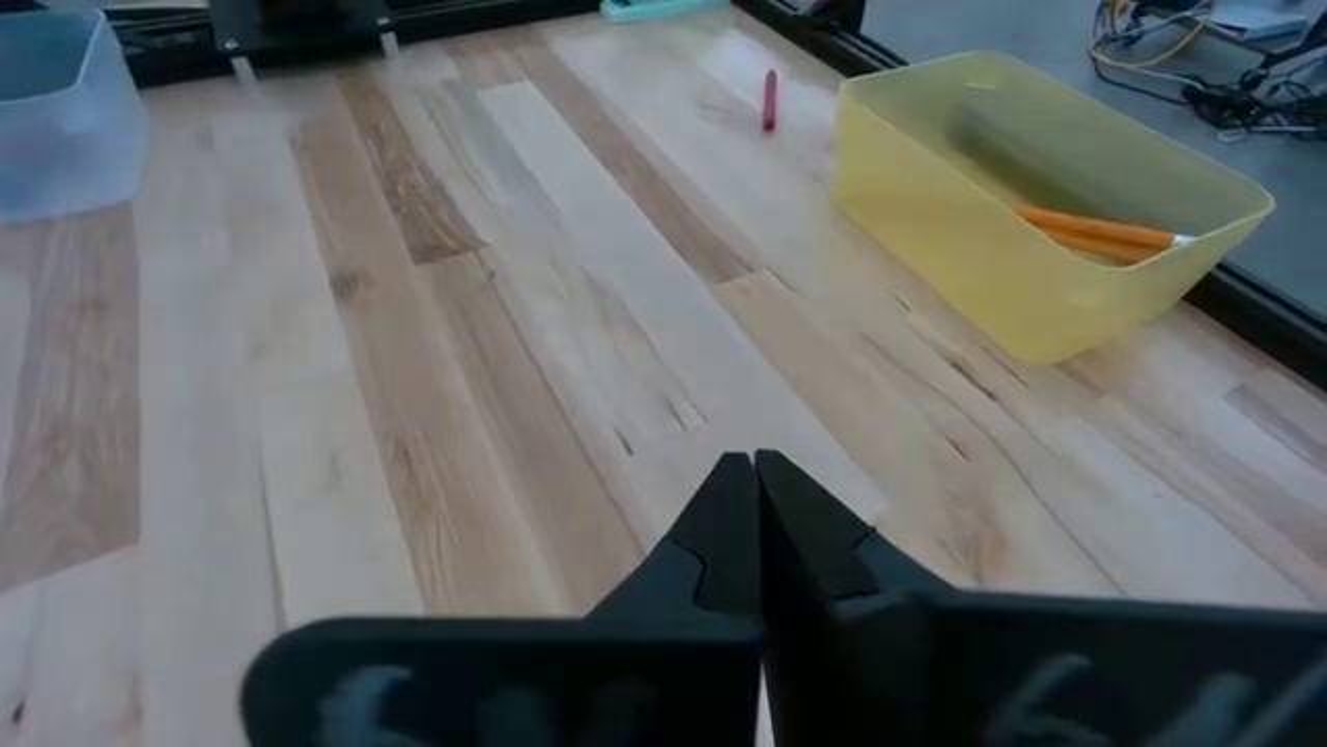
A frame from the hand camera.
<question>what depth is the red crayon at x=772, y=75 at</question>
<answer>52cm</answer>
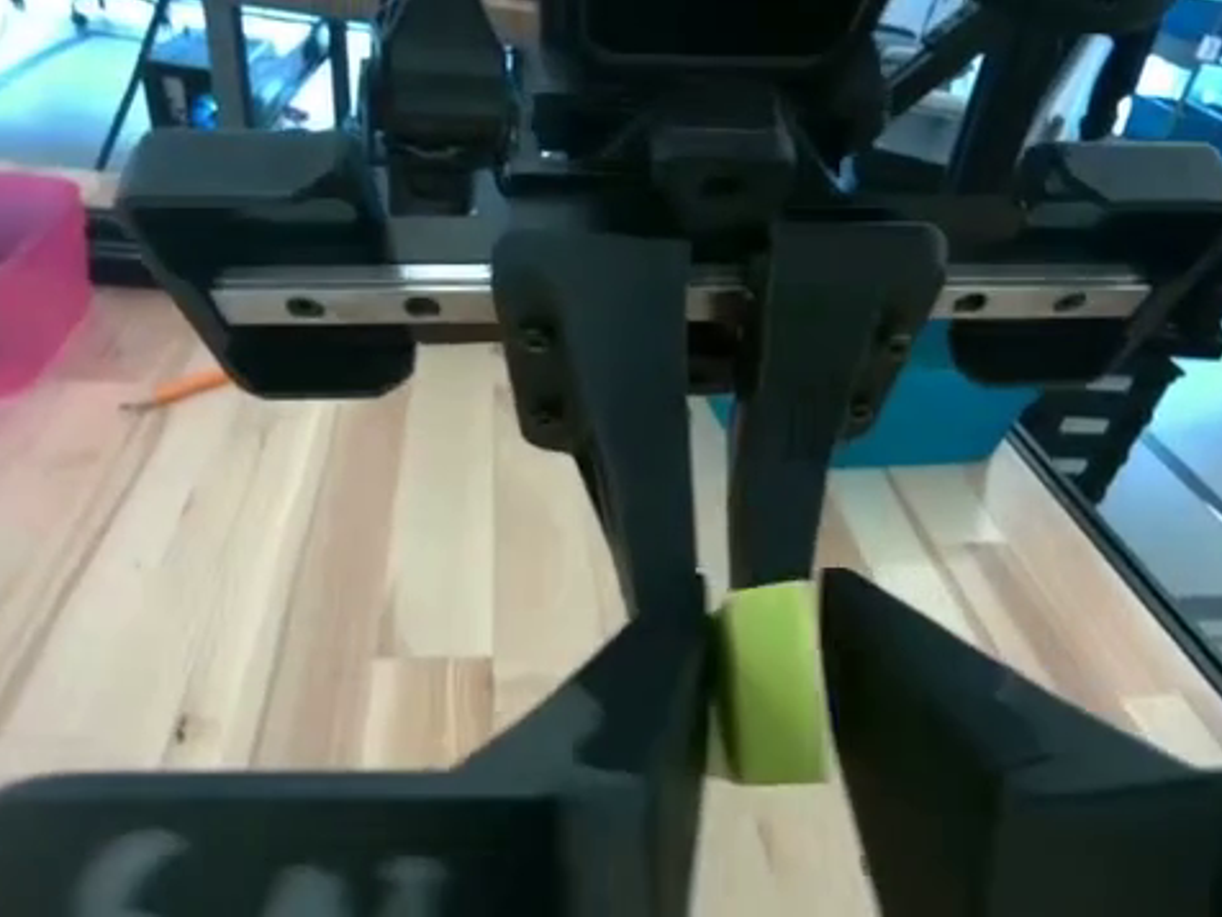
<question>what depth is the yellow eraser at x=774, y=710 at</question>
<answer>9cm</answer>
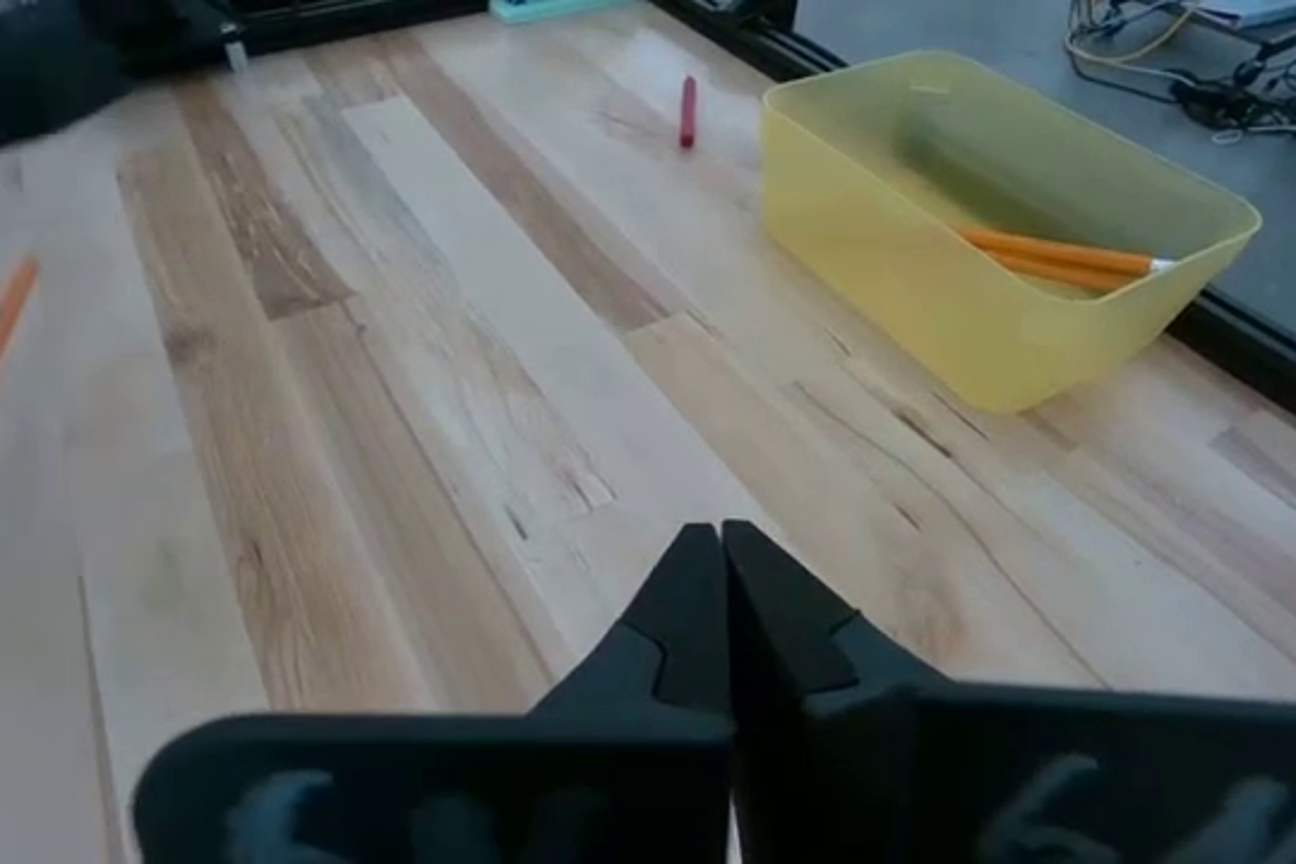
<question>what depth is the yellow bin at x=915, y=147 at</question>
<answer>44cm</answer>
